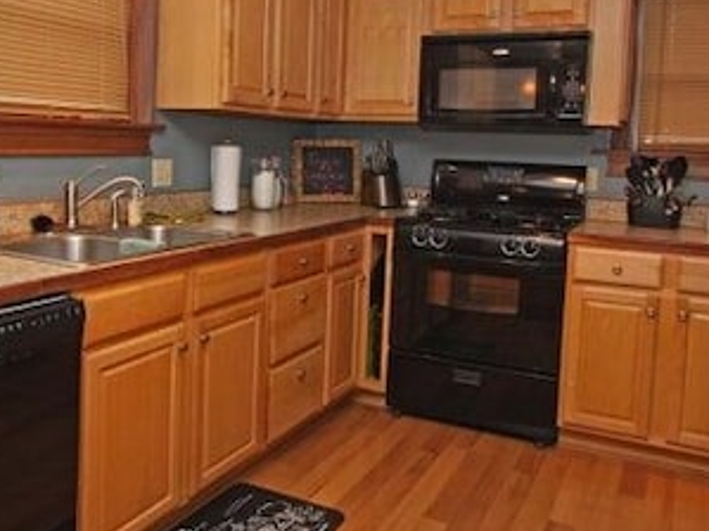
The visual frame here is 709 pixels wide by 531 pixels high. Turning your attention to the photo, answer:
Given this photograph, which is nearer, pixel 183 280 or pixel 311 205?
pixel 183 280

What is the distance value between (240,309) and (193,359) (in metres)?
0.30

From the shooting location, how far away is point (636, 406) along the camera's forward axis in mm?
3150

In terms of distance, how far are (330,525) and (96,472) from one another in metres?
0.85

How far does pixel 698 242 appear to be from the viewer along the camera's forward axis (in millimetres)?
2991

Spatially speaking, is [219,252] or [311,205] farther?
[311,205]

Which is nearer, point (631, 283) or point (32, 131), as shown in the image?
point (32, 131)

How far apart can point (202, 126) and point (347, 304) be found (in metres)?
1.05

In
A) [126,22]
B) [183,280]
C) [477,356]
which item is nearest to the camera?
[183,280]

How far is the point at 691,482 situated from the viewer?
10.1 ft

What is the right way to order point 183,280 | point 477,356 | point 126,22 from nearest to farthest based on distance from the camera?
point 183,280, point 126,22, point 477,356

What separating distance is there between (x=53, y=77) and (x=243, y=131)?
1191mm

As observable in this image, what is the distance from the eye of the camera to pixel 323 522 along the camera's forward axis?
255 cm

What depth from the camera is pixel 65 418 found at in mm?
1893

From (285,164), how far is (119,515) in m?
2.28

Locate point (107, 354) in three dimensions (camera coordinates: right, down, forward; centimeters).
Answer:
(-68, 24, 203)

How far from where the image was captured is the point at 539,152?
376 cm

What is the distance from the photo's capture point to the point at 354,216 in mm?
3456

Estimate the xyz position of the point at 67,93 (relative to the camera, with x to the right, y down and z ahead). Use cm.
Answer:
(-105, -63, 264)

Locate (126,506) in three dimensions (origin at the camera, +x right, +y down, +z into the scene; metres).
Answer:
(-0.66, 0.69, 2.18)

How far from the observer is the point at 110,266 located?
1.99m

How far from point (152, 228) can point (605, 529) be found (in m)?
1.93

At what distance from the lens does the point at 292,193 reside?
13.3ft
